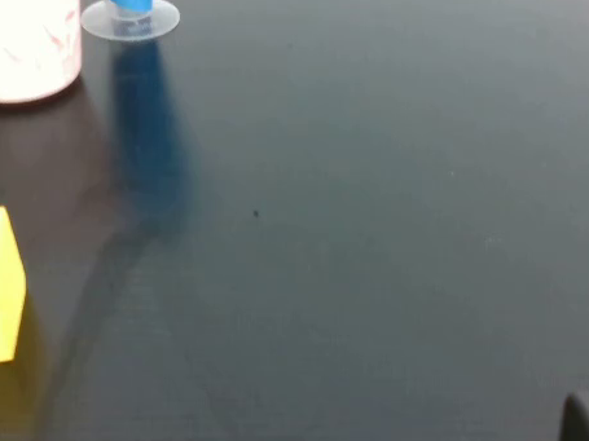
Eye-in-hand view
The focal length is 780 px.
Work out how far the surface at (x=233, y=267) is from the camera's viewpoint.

Its depth is about 0.296 metres.

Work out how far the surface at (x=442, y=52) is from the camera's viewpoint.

Its depth is about 0.426 metres.

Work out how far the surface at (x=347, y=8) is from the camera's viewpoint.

Its depth is about 0.464 metres.

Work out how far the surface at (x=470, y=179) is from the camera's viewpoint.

Its depth is about 0.342 metres.

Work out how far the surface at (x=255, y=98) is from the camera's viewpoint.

Its depth is about 0.386 metres.

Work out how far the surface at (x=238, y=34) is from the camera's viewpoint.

Its depth is about 0.435 metres.

